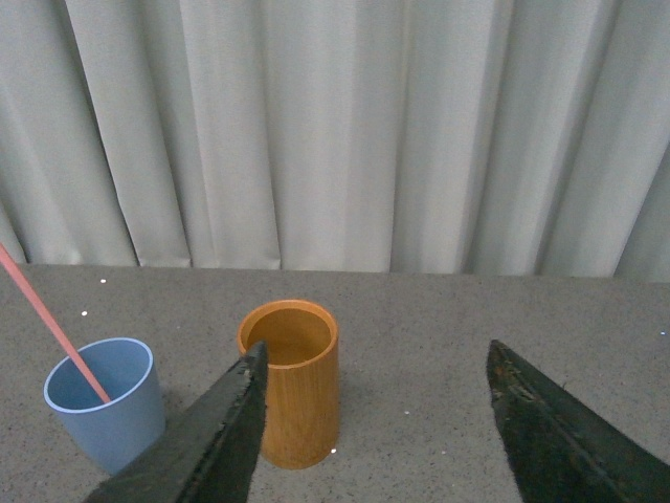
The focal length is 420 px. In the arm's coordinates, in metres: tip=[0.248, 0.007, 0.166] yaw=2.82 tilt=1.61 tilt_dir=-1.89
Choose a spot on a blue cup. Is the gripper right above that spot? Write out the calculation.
Blue cup: at (115, 430)
Going straight down, the gripper lands: below the image
Gap right in the image: about -0.184 m
Gap up in the image: about 0.140 m
Image right, in the arm's axes = (cos(yaw), sin(yaw)) = (cos(2.82), sin(2.82)) = (-0.949, 0.316)
Image up, in the arm's axes = (-sin(yaw), cos(yaw)) = (-0.316, -0.949)
Move = gap right * image right + gap up * image up = -0.184 * (-0.949, 0.316) + 0.140 * (-0.316, -0.949) = (0.130, -0.191) m
Goal = tip + move = (0.248, 0.007) + (0.130, -0.191) = (0.378, -0.184) m
Length of the move = sqrt(0.130^2 + (-0.191)^2) = 0.231 m
Lined up (within 0.02 m)? 0.231 >= 0.02, so no
